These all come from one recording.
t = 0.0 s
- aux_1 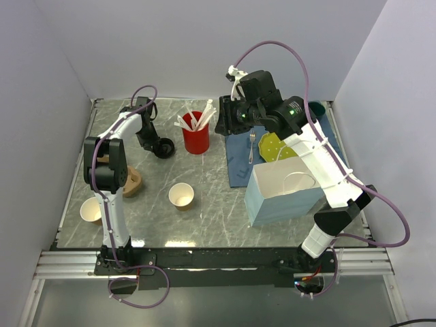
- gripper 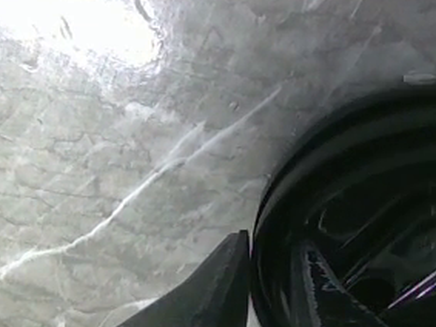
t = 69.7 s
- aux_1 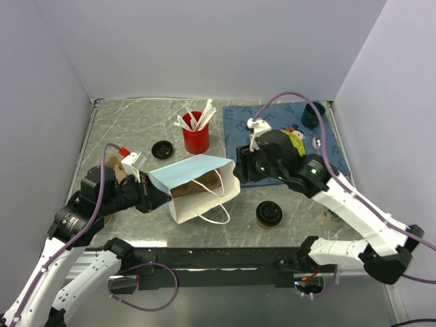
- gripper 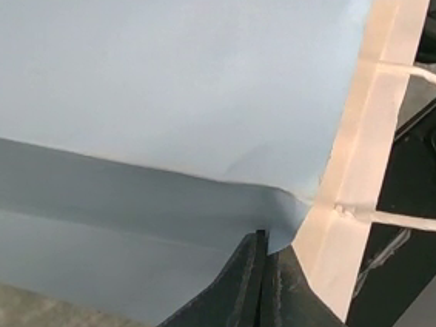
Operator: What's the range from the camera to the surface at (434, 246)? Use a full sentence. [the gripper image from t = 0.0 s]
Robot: The distance between the lens and the surface at (434, 246) is 6.2 inches.
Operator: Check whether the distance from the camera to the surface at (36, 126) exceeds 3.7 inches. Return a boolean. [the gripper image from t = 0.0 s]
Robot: True
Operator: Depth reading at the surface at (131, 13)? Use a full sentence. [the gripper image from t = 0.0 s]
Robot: Measured from the camera, the surface at (131, 13) is 5.7 inches away.
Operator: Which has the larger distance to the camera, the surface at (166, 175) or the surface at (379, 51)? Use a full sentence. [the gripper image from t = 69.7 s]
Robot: Ranking the surface at (166, 175) and the surface at (379, 51) by depth, the farther comes out as the surface at (379, 51).
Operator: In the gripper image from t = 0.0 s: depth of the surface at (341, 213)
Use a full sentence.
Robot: The camera sees the surface at (341, 213) at a depth of 6.0 inches.
